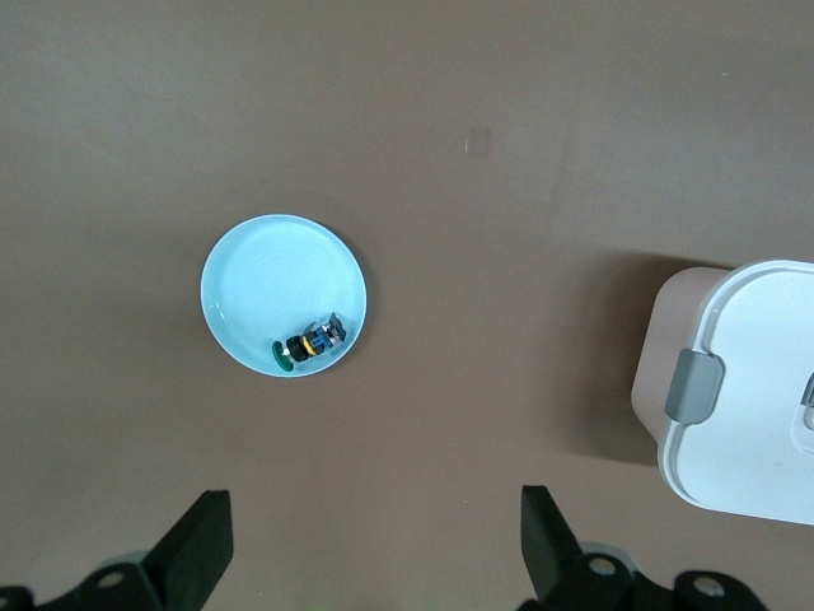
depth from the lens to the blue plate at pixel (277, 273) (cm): 55.9
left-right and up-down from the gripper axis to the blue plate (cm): left: 14.1, then up: 7.0
